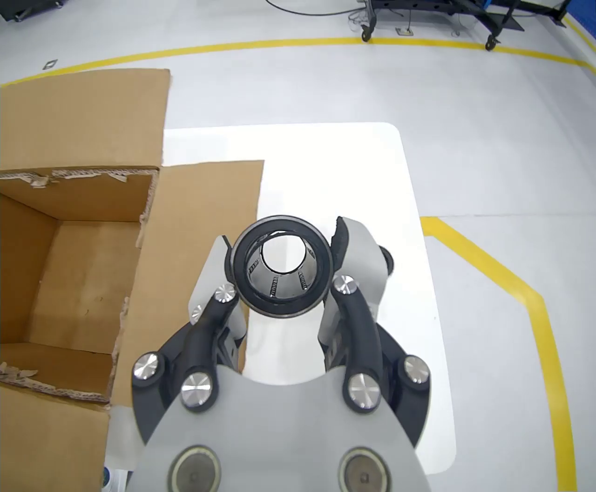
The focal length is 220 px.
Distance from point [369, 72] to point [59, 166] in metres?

1.75

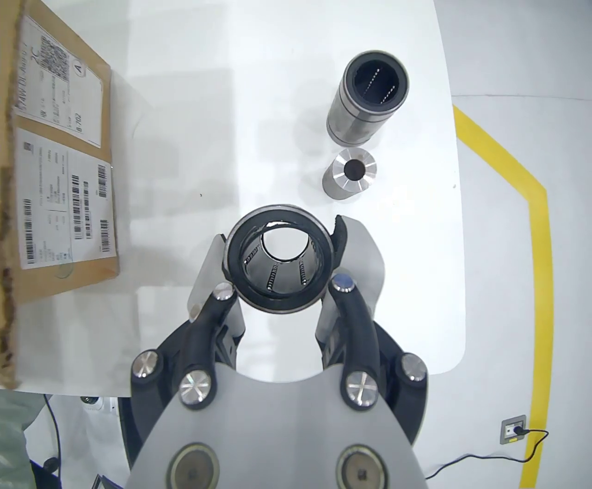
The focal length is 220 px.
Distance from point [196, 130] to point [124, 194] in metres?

0.10

